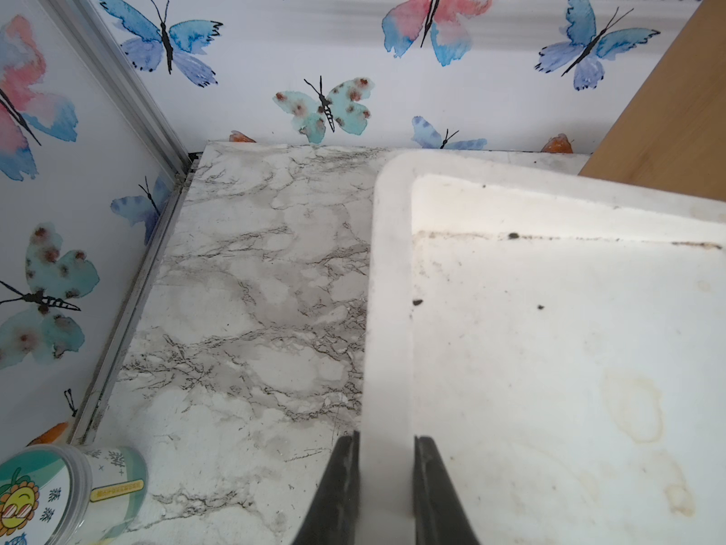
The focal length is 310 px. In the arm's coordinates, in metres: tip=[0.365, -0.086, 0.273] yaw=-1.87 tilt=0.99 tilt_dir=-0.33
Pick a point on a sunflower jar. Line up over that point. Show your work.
Sunflower jar: pixel (61, 494)
Spot straight below the gripper: (379, 450)
Error right in the image ~ -0.236 m
Error up in the image ~ -0.023 m
Image right, in the arm's axes = (cos(yaw), sin(yaw)) = (cos(-1.87), sin(-1.87)) = (-0.295, -0.956)
Image up, in the arm's axes = (-sin(yaw), cos(yaw)) = (0.956, -0.295)
Move = error right * image right + error up * image up = -0.236 * (-0.295, -0.956) + (-0.023) * (0.956, -0.295) = (0.048, 0.232) m
New position = tip + move = (0.365, -0.086) + (0.048, 0.232) = (0.413, 0.146) m
Distance to move = sqrt(0.048**2 + 0.232**2) = 0.237 m
Lined up already (within 0.02 m)? 0.237 >= 0.02, so no
